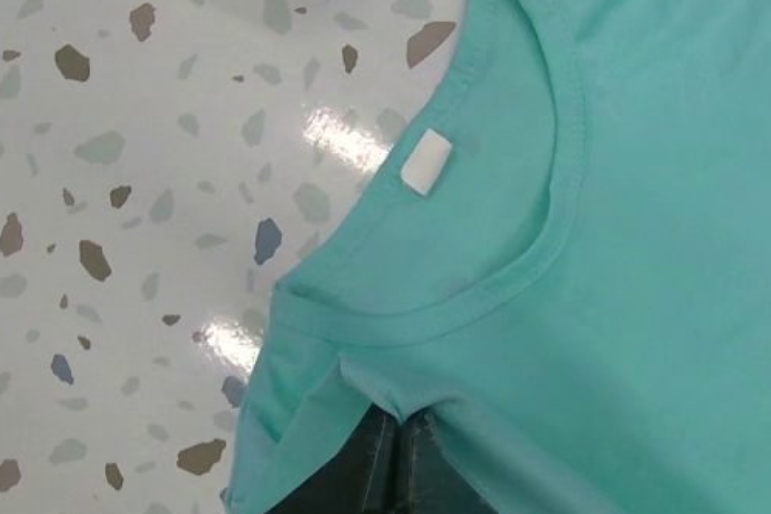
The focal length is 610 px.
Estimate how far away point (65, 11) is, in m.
0.279
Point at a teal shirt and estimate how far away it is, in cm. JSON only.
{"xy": [643, 302], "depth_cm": 27.5}
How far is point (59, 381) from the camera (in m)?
0.293
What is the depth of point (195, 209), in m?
0.283
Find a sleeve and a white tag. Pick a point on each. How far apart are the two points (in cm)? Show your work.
Sleeve: pixel (288, 375), depth ≈ 27.6 cm
White tag: pixel (421, 167), depth ≈ 26.6 cm
Offset across the image ≈ 11.1 cm
Depth offset = 27.6 - 26.6 = 1.0 cm
Total distance = √(offset across the image² + depth offset²) = √(11.1² + 1.0²) = 11.1 cm
